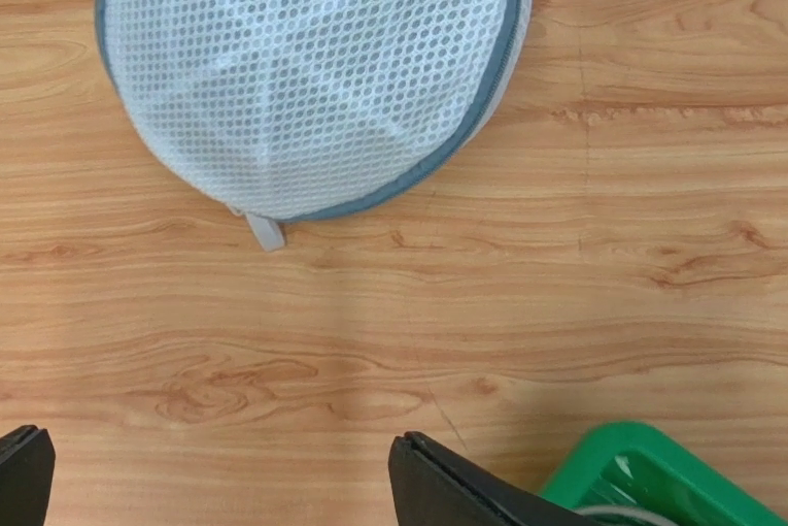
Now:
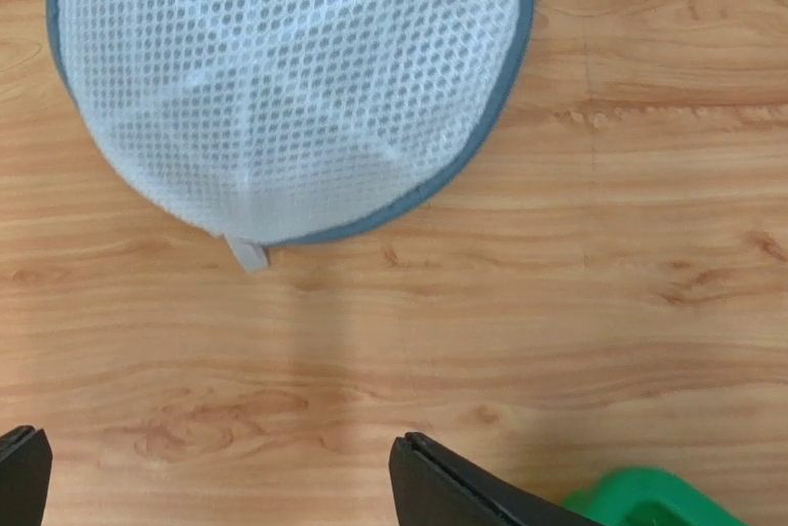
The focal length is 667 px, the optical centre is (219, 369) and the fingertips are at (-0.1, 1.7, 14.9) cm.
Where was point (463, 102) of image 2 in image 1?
[458, 83]
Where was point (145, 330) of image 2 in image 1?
[170, 302]
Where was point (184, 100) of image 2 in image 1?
[213, 81]
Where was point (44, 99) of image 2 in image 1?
[88, 94]
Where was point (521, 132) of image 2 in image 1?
[520, 128]
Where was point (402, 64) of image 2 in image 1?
[404, 48]
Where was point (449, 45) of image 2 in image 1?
[446, 32]
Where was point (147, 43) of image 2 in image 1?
[182, 31]
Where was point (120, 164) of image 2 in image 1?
[153, 143]
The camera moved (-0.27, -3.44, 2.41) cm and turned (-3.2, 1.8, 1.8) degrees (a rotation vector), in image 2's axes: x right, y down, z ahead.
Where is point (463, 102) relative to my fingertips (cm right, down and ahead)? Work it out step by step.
Match in image 1: (458, 83)
Lens distortion: small
With the camera's turn undone = (458, 83) rotated by (3.2, -1.8, -1.8) degrees = (431, 34)
Parallax in y = 34 − 102 = -68 px
Pixels from centre = 34 − 369 = -335 px
Depth = (focal length × move down − pixels from centre × move ahead) ÷ parallax = (667 × (-3.44) − (-335) × 2.41) ÷ (-68) = (-2294.48 − (-807.35)) ÷ (-68) = -1487.13 ÷ (-68) = 21.9 cm
Right of the camera = (x − centre x) × depth ÷ focal length = (463 − 219) × 21.9 ÷ 667 = 8.0 cm
Down from the camera = (y − centre y) × depth ÷ focal length = (102 − 369) × 21.9 ÷ 667 = -8.8 cm
From the fingertips = (right, down, depth) − fingertips = (8.0, -8.8, 21.9) − (-0.1, 1.7, 14.9) = (8.1, -10.5, 7.0) cm
Would the fingertips close on that exact spot? no
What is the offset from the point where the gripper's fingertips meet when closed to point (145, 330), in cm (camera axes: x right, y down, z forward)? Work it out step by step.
Match in image 1: (170, 302)
Lens distortion: small
With the camera's turn undone = (170, 302) rotated by (3.2, -1.8, -1.8) degrees = (146, 266)
Parallax in y = 266 − 330 = -64 px
Pixels from centre = 266 − 369 = -103 px
Depth = (focal length × move down − pixels from centre × move ahead) ÷ parallax = (667 × (-3.44) − (-103) × 2.41) ÷ (-64) = (-2294.48 − (-248.23)) ÷ (-64) = -2046.25 ÷ (-64) = 32.0 cm
Right of the camera = (x − centre x) × depth ÷ focal length = (145 − 219) × 32.0 ÷ 667 = -3.6 cm
Down from the camera = (y − centre y) × depth ÷ focal length = (330 − 369) × 32.0 ÷ 667 = -1.9 cm
From the fingertips = (right, down, depth) − fingertips = (-3.6, -1.9, 32.0) − (-0.1, 1.7, 14.9) = (-3.5, -3.6, 17.1) cm
Would the fingertips close on that exact spot? no
